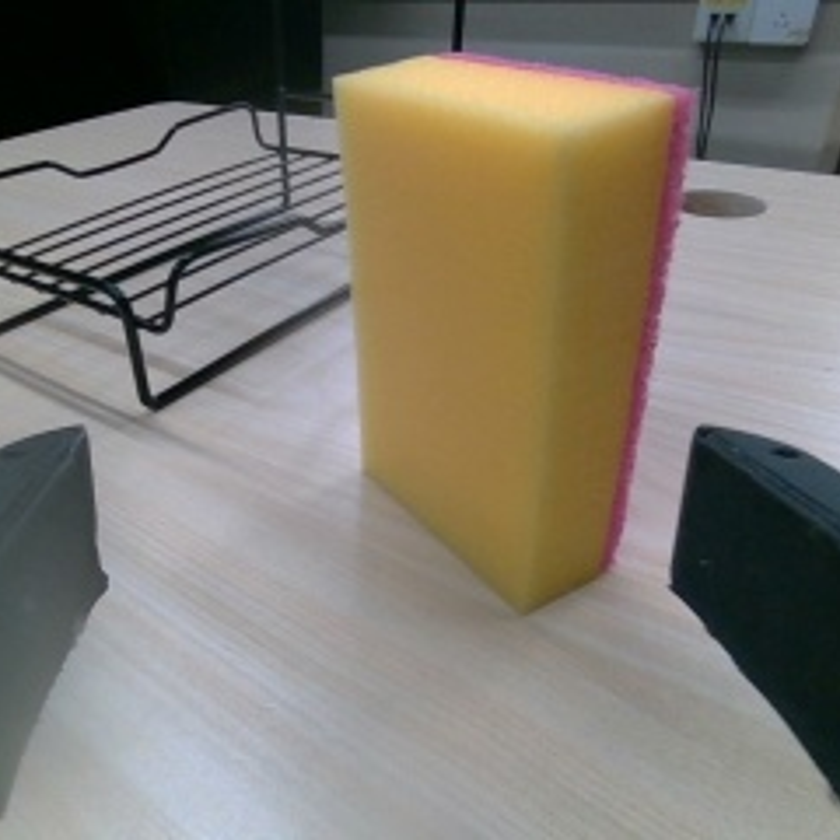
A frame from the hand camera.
Prompt: real length of the sponge at (x=512, y=159) in centimetres? Reply in plain English.
Response: The object referred to as the sponge at (x=512, y=159) is roughly 11.1 centimetres long.

Prompt: Compare the depth of the rack at (x=134, y=257) and the sponge at (x=512, y=159); which is closer to the camera? Reply in plain English.
Response: Of the rack at (x=134, y=257) and the sponge at (x=512, y=159), the camera is closer to the sponge.

